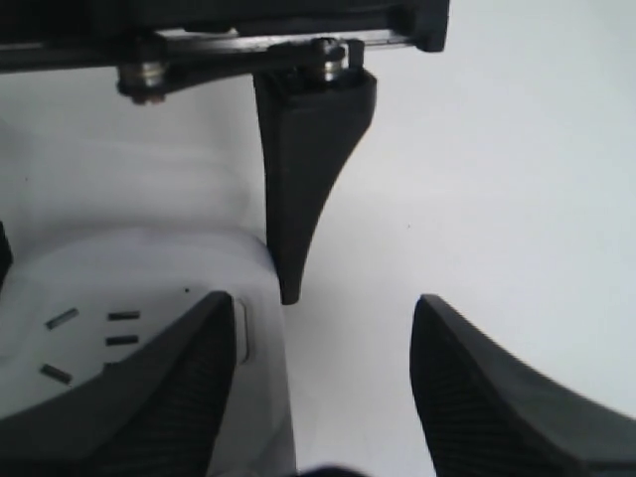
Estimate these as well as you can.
**Guess how far point (96, 364) is from the lens.
(A) 7.8 centimetres (B) 3.7 centimetres (C) 11.2 centimetres (D) 5.4 centimetres**
(C)

**Point (64, 149) from point (96, 364), distance?
(A) 17.4 centimetres (B) 2.4 centimetres (C) 4.6 centimetres (D) 8.9 centimetres**
(D)

**Do you think point (574, 50) or point (561, 354) is closer to the camera?
(A) point (561, 354) (B) point (574, 50)**
(A)

**So how far away from us is point (329, 278) in this picture?
(A) 9.6 centimetres (B) 17.3 centimetres (C) 5.3 centimetres (D) 31.2 centimetres**
(B)

**Between point (64, 149) and point (82, 424), which is further from where the shot was taken?
(A) point (64, 149) (B) point (82, 424)**
(A)

**distance from camera to point (485, 434)?
(A) 4.9 centimetres (B) 7.4 centimetres**
(B)

